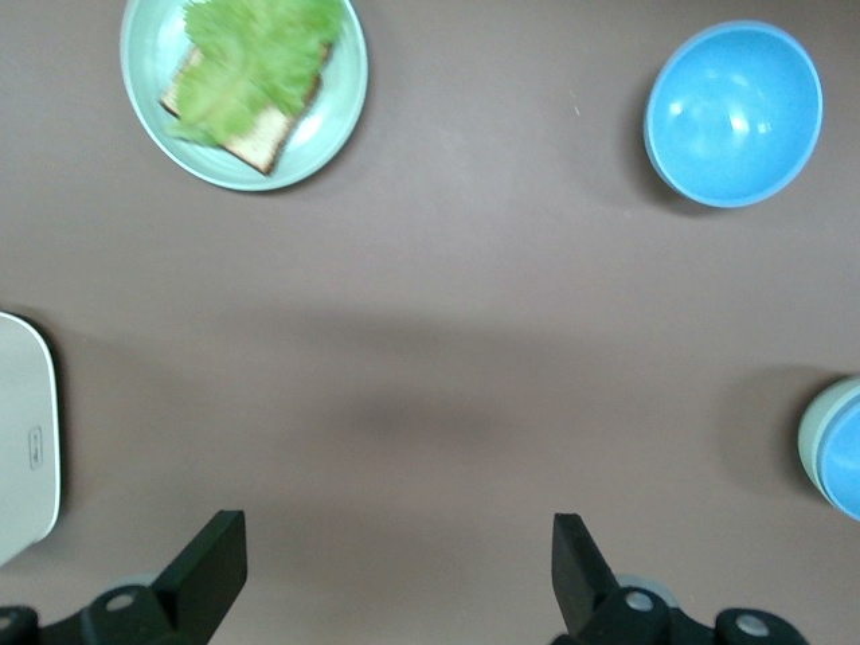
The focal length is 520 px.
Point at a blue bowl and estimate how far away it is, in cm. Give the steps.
Location: (735, 104)
Opposite edges: (659, 75), (810, 151)
Apparent size = √((810 - 659)² + (151 - 75)²) = 169 px
Actual size ≈ 13.3 cm
Distance from the camera = focal length × actual size / apparent size = 520 × 13.3 / 169 = 40.9 cm
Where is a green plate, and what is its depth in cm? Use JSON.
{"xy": [153, 40], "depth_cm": 43.6}
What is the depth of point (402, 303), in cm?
48.4
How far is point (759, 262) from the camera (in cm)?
47.4
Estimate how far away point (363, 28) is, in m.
0.444
